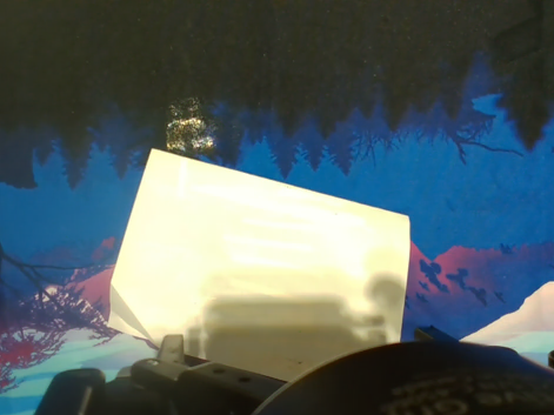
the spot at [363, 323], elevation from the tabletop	33 millimetres
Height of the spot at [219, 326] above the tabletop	51 millimetres
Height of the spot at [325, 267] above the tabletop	23 millimetres
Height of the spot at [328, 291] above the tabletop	28 millimetres
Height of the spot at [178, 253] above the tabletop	37 millimetres
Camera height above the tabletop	426 millimetres
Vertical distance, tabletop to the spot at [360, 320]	32 millimetres
